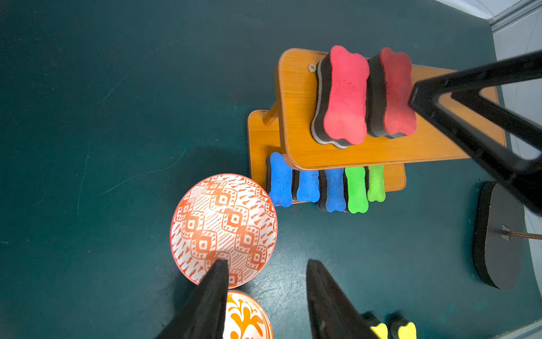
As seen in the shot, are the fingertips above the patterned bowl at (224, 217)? Nope.
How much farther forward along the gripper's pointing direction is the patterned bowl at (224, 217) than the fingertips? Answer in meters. Around 0.133m forward.
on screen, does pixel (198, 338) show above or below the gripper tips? In the image, pixel (198, 338) is below the gripper tips.
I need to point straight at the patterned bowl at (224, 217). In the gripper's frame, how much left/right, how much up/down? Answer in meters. It's 0.057m left and 0.084m down.
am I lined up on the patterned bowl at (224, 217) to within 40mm nope
